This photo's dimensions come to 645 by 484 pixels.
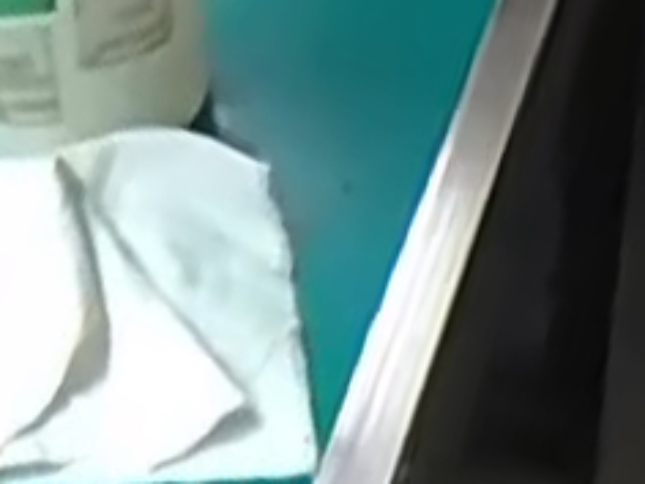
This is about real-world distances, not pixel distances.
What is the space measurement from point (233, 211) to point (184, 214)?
1.5 centimetres

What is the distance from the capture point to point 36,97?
0.543m

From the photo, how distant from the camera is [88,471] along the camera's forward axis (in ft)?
1.505

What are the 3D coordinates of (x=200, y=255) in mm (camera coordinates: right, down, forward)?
(-35, 4, 524)

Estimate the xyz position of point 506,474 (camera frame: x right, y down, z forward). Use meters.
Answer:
(0.142, 0.181, 1.434)

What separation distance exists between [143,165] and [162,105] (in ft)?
0.090

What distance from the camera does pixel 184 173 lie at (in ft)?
1.770

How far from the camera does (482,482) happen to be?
1.413 m

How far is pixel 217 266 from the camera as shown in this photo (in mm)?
519

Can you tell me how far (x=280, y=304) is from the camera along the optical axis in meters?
0.504

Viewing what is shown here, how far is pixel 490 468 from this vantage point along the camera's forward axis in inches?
56.32

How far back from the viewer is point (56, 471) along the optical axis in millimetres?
458

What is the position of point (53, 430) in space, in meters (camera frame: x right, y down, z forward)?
(-0.070, 0.049, 0.470)

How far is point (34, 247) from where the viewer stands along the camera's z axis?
0.512m
